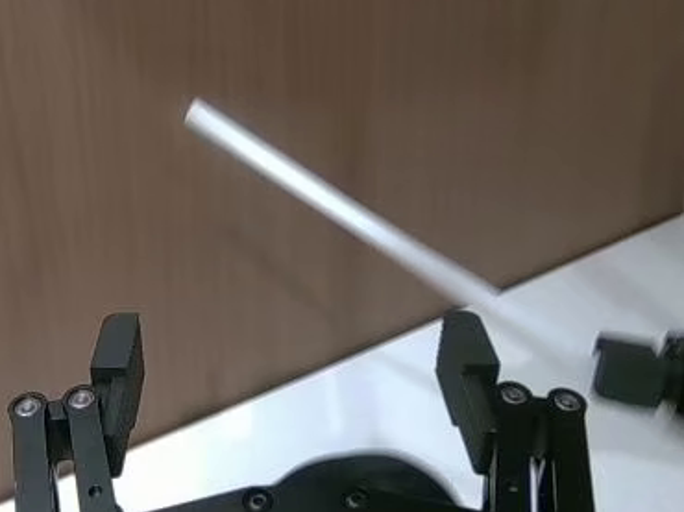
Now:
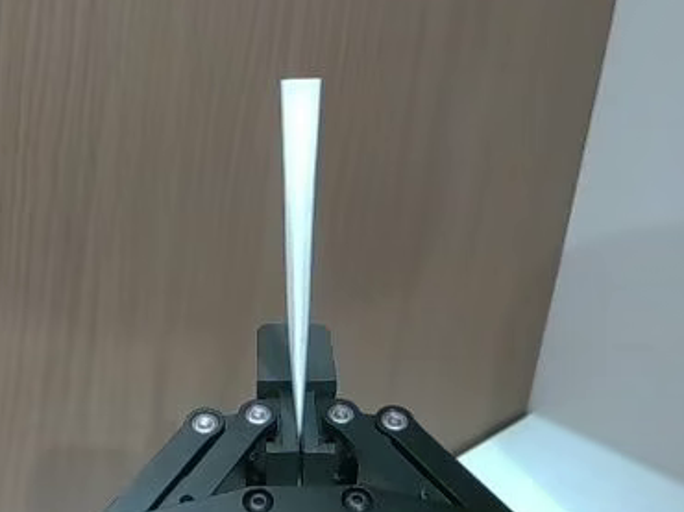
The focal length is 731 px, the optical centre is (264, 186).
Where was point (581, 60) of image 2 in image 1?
out of view
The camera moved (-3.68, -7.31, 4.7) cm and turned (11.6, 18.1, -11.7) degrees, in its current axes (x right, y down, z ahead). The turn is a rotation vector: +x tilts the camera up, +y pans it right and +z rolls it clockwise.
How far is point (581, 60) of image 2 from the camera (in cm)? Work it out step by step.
Match in image 1: out of view, so can't triangulate
Depth by eye ≈ 64.3 cm
